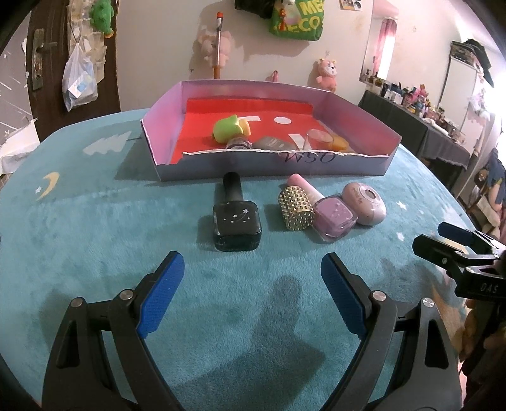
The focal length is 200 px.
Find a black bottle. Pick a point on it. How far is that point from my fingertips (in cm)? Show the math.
Where the fingertips would meet: at (250, 252), depth ≈ 13.1 cm
Black bottle: at (237, 227), depth ≈ 13.3 cm
Ahead = object depth − fingertip depth = 13.3 − 13.1 = 0.2 cm
Right of the fingertips ≈ -0.9 cm
Down from the fingertips ≈ -1.7 cm
Total distance = √(ahead² + right² + down²) = √(0.2² + (-0.9)² + (-1.7)²) = 1.9 cm
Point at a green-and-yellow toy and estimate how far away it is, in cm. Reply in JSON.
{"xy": [231, 126], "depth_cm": 23.0}
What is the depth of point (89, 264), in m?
0.11
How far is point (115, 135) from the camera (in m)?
0.27
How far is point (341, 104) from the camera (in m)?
0.33
